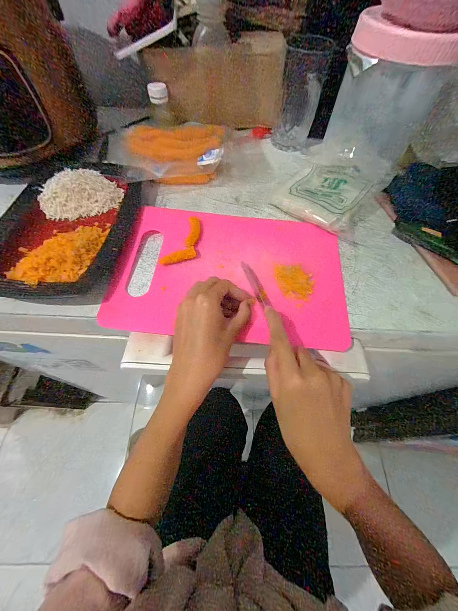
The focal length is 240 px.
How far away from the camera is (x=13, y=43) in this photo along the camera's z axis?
31.2 cm

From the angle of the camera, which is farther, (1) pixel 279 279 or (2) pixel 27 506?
(2) pixel 27 506

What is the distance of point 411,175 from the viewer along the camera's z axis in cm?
36.1

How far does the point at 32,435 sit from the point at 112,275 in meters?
1.152

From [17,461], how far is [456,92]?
63.16 inches

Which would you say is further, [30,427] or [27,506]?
[30,427]

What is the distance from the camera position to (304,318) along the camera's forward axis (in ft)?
0.916

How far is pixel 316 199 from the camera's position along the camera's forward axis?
1.148 ft

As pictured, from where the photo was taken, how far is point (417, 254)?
0.334 meters

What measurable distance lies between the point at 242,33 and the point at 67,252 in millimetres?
458

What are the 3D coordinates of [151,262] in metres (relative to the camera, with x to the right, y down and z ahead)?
(-0.104, -0.058, 0.320)

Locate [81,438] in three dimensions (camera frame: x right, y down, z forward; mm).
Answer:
(-642, 580, 1040)

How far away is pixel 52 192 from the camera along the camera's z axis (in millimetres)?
344

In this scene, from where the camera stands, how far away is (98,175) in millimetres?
368

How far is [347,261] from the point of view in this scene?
32.2 cm

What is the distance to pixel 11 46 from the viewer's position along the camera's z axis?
31.3cm

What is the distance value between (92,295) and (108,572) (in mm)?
262

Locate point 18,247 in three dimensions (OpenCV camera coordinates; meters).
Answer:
(-0.278, -0.077, 0.315)

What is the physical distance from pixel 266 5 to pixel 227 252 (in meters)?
0.404

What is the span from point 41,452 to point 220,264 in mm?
1202

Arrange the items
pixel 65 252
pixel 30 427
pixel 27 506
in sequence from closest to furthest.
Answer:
pixel 65 252
pixel 27 506
pixel 30 427

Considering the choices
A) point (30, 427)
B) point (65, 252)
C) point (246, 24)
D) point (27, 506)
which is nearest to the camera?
point (65, 252)
